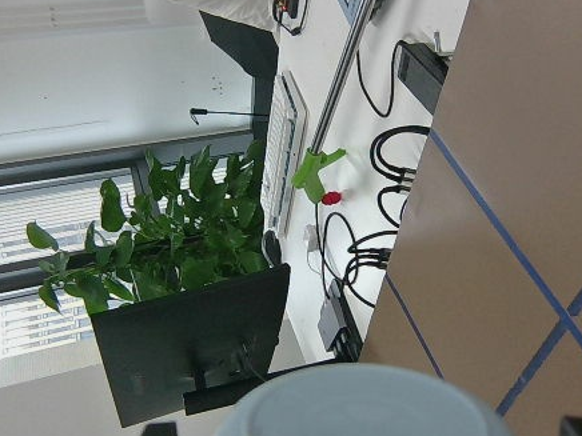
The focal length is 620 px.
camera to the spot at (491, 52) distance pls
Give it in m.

0.509

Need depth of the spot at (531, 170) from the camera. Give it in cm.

48.9

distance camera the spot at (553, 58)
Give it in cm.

44.4

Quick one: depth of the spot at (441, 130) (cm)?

60.8

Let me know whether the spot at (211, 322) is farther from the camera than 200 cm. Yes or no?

no

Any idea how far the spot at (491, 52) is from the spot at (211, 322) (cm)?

68.9

